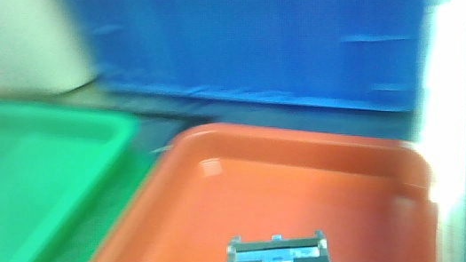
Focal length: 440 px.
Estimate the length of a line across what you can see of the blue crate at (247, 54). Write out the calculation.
Actual size ≈ 39.3 cm
Opposite edges: (93, 54), (420, 54)
Size in pixels = 420 - 93 = 327 px
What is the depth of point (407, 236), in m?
0.36
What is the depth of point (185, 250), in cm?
38.1
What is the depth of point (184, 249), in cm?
38.2
